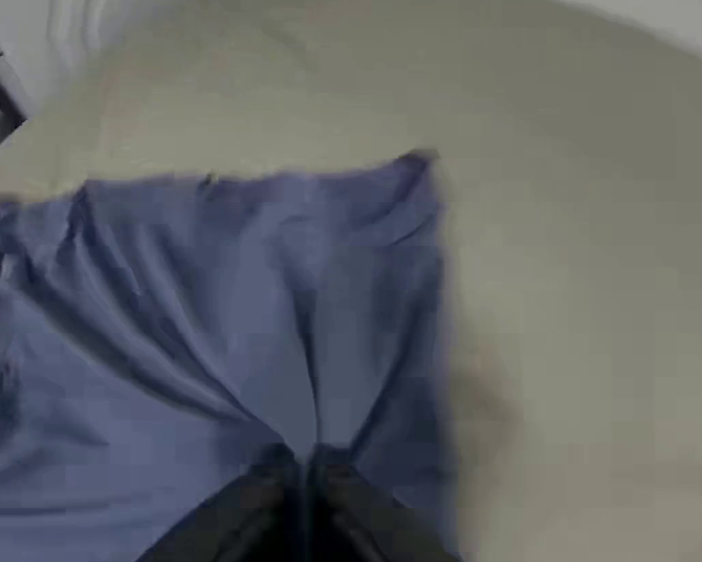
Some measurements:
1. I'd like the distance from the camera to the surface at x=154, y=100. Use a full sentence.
The surface at x=154, y=100 is at a depth of 350 millimetres.
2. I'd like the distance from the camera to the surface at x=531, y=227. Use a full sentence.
The surface at x=531, y=227 is at a depth of 236 millimetres.
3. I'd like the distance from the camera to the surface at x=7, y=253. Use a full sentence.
The surface at x=7, y=253 is at a depth of 211 millimetres.
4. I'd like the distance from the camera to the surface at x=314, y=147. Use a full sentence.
The surface at x=314, y=147 is at a depth of 282 millimetres.
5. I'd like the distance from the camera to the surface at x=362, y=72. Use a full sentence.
The surface at x=362, y=72 is at a depth of 351 millimetres.
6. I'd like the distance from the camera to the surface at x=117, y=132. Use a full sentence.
The surface at x=117, y=132 is at a depth of 320 millimetres.
